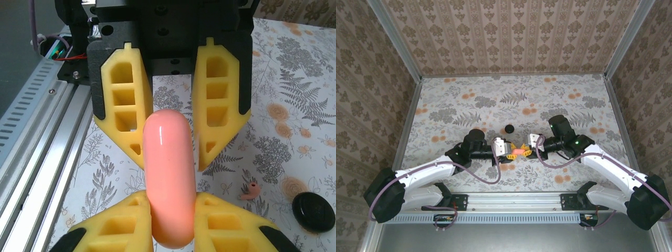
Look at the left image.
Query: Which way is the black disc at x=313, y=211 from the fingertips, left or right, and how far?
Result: Right 18.0 cm
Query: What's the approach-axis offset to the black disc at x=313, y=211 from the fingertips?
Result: 11.3 cm
